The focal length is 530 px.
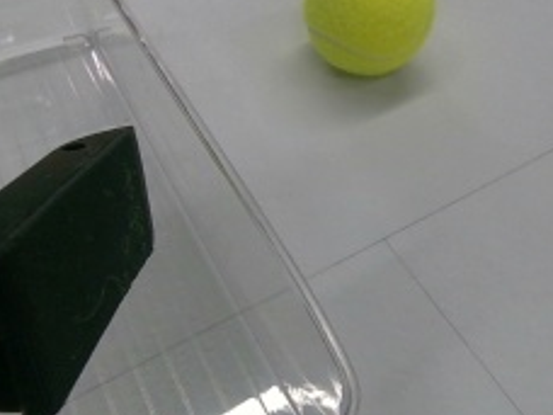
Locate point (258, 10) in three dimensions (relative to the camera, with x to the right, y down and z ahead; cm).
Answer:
(-1.0, -11.6, 31.3)

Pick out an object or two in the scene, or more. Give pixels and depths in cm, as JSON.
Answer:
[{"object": "bin", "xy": [207, 149], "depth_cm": 14.6}]

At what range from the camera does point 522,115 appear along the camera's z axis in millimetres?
256

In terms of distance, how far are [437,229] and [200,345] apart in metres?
0.105

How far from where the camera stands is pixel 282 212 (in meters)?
0.224

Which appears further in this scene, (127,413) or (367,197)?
(367,197)

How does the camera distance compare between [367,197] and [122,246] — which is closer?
[122,246]

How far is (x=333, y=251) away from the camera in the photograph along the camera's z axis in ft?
0.693

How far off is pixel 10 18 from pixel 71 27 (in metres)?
0.034

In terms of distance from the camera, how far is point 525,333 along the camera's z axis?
0.187 meters

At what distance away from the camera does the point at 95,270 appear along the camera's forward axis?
83 mm

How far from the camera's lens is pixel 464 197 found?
8.87 inches

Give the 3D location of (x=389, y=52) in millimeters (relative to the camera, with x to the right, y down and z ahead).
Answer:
(54, -74, 243)

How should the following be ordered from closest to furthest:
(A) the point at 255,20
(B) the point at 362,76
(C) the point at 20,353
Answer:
(C) the point at 20,353
(B) the point at 362,76
(A) the point at 255,20

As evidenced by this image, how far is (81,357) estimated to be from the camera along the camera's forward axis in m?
0.079

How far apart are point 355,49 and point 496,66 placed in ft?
0.304

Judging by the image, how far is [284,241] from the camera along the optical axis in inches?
8.46

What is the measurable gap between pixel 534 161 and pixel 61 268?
0.224m
